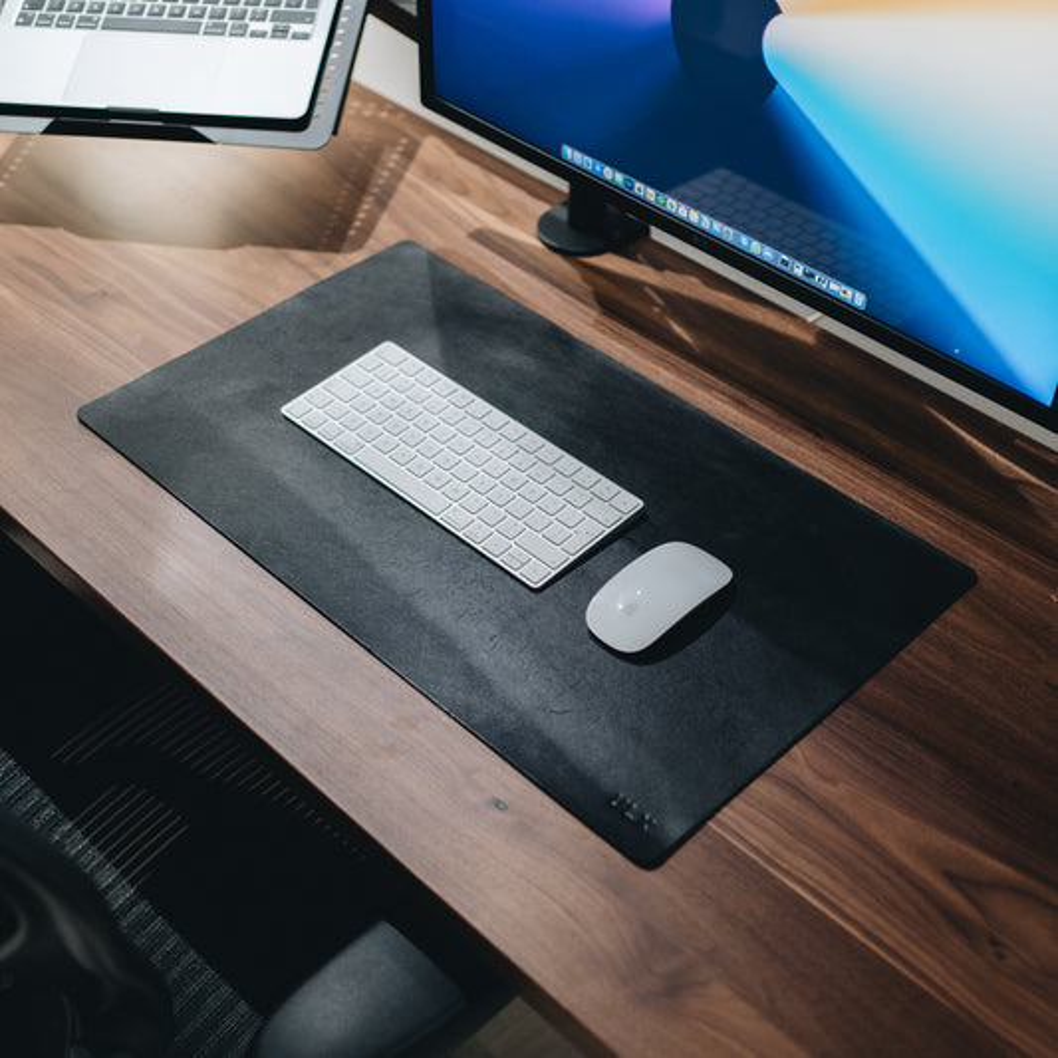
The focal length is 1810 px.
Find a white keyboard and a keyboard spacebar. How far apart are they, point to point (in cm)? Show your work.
White keyboard: at (465, 461), depth ≈ 145.5 cm
Keyboard spacebar: at (153, 24), depth ≈ 172.0 cm
Offset across the image ≈ 52.4 cm
Depth offset = 172.0 - 145.5 = 26.5 cm
Straight-line distance = sqrt(offset across the image^2 + depth offset^2) = sqrt(52.4^2 + 26.5^2) = 58.7 cm
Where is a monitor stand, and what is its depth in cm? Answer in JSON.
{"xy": [588, 225], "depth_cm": 166.5}
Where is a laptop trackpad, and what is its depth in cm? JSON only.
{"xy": [143, 74], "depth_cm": 169.3}
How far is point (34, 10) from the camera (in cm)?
174.5
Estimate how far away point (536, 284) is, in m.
1.627
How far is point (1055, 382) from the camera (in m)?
1.358
